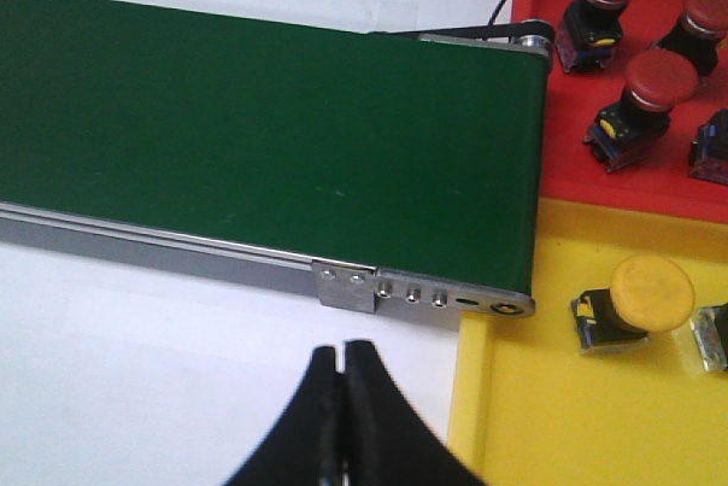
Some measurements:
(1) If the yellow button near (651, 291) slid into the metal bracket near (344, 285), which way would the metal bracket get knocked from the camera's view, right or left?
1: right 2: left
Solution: 2: left
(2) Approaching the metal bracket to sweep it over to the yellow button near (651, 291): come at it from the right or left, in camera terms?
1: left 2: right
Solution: 1: left
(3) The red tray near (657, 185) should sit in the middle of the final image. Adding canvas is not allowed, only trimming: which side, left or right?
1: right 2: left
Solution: 2: left
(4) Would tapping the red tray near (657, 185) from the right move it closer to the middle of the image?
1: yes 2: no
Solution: 1: yes
